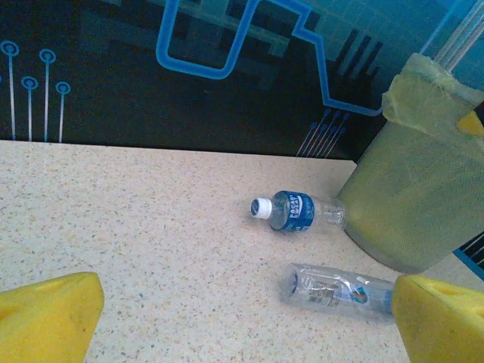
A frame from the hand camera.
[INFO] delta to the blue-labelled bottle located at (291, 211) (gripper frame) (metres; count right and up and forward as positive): [+0.066, -0.165, +0.301]
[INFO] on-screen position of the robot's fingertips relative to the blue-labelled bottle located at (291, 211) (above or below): below
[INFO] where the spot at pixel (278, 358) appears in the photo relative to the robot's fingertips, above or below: below
